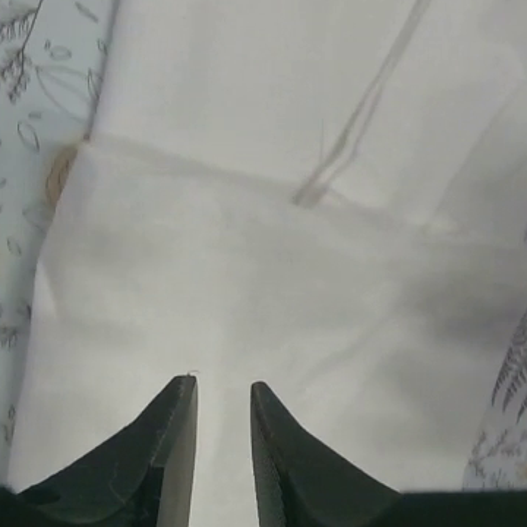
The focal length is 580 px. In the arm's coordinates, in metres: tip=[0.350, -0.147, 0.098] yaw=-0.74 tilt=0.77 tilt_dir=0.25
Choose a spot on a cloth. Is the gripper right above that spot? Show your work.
Cloth: pixel (299, 199)
Spot straight below the gripper: (120, 322)
Offset right in the picture ≈ 0.078 m
Offset up in the picture ≈ 0.044 m
Picture right, in the arm's axes = (cos(yaw), sin(yaw)) = (cos(-0.74), sin(-0.74)) = (0.738, -0.674)
Picture up, in the arm's axes = (-sin(yaw), cos(yaw)) = (0.674, 0.738)
Move = offset right × picture right + offset up × picture up = 0.078 × (0.738, -0.674) + 0.044 × (0.674, 0.738) = (0.087, -0.020) m
Goal = tip + move = (0.350, -0.147) + (0.087, -0.020) = (0.437, -0.167) m
Distance to move = √(0.087² + (-0.020)²) = 0.089 m
Lined up (within 0.02 m)? 0.089 ≥ 0.02, so no
